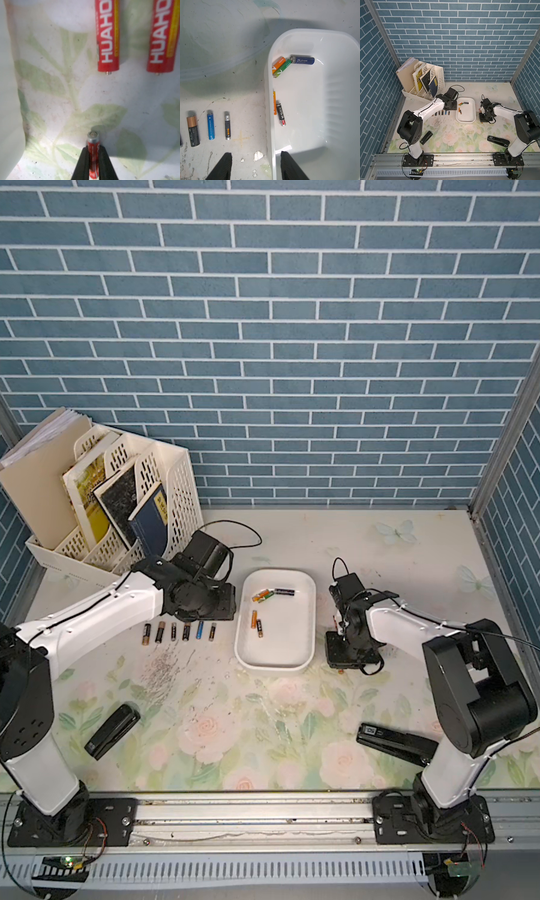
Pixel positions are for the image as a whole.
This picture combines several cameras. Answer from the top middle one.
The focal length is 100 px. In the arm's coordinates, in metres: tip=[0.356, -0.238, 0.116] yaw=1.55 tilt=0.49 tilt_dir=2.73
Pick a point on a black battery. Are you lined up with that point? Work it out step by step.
Black battery: at (281, 114)
Going straight down, the gripper lands at: (246, 120)
Error right in the image: about 0.066 m
Error up in the image: about 0.011 m
Image right, in the arm's axes = (cos(yaw), sin(yaw)) = (cos(1.55), sin(1.55)) = (0.021, 1.000)
Image up, in the arm's axes = (-sin(yaw), cos(yaw)) = (-1.000, 0.021)
Move = error right * image right + error up * image up = 0.066 * (0.021, 1.000) + 0.011 * (-1.000, 0.021) = (-0.010, 0.066) m
New position = tip + move = (0.356, -0.238) + (-0.010, 0.066) = (0.346, -0.172) m
Distance to move = sqrt((-0.010)^2 + 0.066^2) = 0.067 m
Lined up (within 0.02 m)? 0.067 >= 0.02, so no
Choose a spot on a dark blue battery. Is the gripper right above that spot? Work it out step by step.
Dark blue battery: at (302, 60)
Going straight down, the gripper lands at: (246, 120)
Error right in the image: about 0.108 m
Error up in the image: about 0.110 m
Image right, in the arm's axes = (cos(yaw), sin(yaw)) = (cos(1.55), sin(1.55)) = (0.021, 1.000)
Image up, in the arm's axes = (-sin(yaw), cos(yaw)) = (-1.000, 0.021)
Move = error right * image right + error up * image up = 0.108 * (0.021, 1.000) + 0.110 * (-1.000, 0.021) = (-0.108, 0.110) m
New position = tip + move = (0.356, -0.238) + (-0.108, 0.110) = (0.248, -0.128) m
Distance to move = sqrt((-0.108)^2 + 0.110^2) = 0.154 m
Lined up (within 0.02 m)? 0.154 >= 0.02, so no
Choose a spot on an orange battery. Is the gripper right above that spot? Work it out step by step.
Orange battery: at (279, 63)
Going straight down, the gripper lands at: (246, 120)
Error right in the image: about 0.061 m
Error up in the image: about 0.102 m
Image right, in the arm's axes = (cos(yaw), sin(yaw)) = (cos(1.55), sin(1.55)) = (0.021, 1.000)
Image up, in the arm's axes = (-sin(yaw), cos(yaw)) = (-1.000, 0.021)
Move = error right * image right + error up * image up = 0.061 * (0.021, 1.000) + 0.102 * (-1.000, 0.021) = (-0.101, 0.063) m
New position = tip + move = (0.356, -0.238) + (-0.101, 0.063) = (0.255, -0.175) m
Distance to move = sqrt((-0.101)^2 + 0.063^2) = 0.119 m
Lined up (within 0.02 m)? 0.119 >= 0.02, so no
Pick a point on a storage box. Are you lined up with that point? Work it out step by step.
Storage box: at (333, 101)
Going straight down, the gripper lands at: (246, 120)
Error right in the image: about 0.185 m
Error up in the image: about 0.034 m
Image right, in the arm's axes = (cos(yaw), sin(yaw)) = (cos(1.55), sin(1.55)) = (0.021, 1.000)
Image up, in the arm's axes = (-sin(yaw), cos(yaw)) = (-1.000, 0.021)
Move = error right * image right + error up * image up = 0.185 * (0.021, 1.000) + 0.034 * (-1.000, 0.021) = (-0.030, 0.186) m
New position = tip + move = (0.356, -0.238) + (-0.030, 0.186) = (0.326, -0.052) m
Distance to move = sqrt((-0.030)^2 + 0.186^2) = 0.188 m
Lined up (within 0.02 m)? 0.188 >= 0.02, so no
